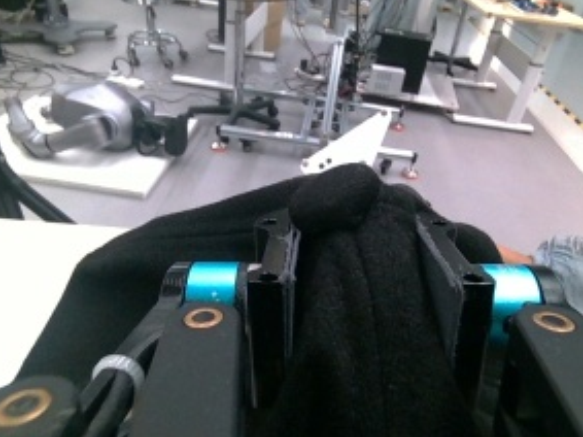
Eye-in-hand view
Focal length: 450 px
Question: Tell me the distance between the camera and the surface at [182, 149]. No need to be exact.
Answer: approximately 7ft

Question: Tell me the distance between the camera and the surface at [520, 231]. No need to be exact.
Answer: approximately 6ft

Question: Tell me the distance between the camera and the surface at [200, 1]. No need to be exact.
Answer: approximately 15ft

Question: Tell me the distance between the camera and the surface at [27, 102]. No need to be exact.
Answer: approximately 7ft

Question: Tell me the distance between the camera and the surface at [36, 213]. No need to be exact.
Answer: approximately 4ft

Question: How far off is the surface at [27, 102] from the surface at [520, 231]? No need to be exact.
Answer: approximately 8ft

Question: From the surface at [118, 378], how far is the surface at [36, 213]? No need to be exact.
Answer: approximately 5ft

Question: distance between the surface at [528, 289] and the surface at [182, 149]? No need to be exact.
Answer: approximately 7ft

